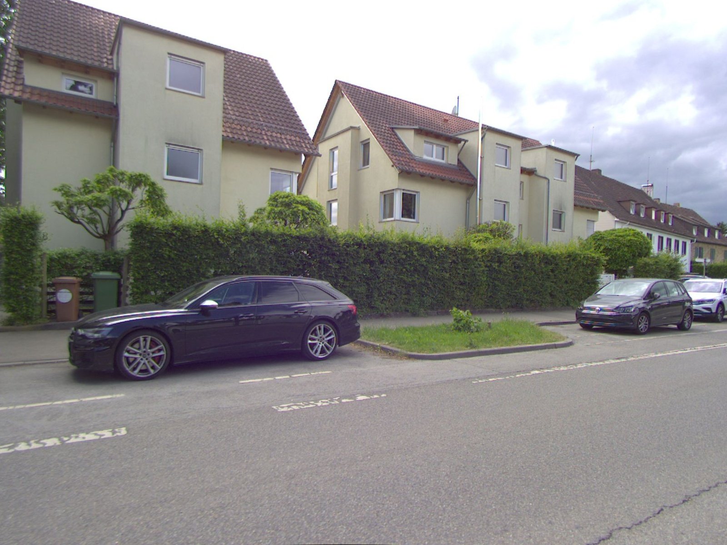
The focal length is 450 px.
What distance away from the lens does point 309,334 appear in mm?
7918

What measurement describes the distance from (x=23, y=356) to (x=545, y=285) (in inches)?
697

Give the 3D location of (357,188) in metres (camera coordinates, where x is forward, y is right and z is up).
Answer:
(23.16, -0.30, 4.16)

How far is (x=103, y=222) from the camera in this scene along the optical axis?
1402 cm

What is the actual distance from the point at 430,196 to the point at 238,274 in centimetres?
1292

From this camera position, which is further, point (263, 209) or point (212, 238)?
point (263, 209)

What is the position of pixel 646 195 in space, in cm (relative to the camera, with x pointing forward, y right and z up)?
(5431, 3334, 876)

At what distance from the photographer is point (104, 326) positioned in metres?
6.17

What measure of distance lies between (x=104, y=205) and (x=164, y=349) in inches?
266

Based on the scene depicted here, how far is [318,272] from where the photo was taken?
12.8 meters

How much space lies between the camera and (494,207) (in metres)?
24.7

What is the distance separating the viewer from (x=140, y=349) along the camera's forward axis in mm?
6215

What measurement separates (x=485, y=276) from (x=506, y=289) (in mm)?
1404

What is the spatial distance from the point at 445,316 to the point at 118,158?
10.7 metres

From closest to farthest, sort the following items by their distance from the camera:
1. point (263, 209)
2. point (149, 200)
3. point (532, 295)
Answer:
point (149, 200)
point (263, 209)
point (532, 295)

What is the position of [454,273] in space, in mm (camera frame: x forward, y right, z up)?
(16032, 3214, -27)

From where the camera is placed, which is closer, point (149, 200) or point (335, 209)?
point (149, 200)

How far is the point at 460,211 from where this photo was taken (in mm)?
23216

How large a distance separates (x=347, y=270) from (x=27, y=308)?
786 centimetres

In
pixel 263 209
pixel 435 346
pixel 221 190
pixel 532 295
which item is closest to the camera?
pixel 435 346

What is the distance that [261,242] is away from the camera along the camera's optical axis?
467 inches

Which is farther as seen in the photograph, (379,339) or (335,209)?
(335,209)

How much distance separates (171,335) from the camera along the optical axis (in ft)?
21.4
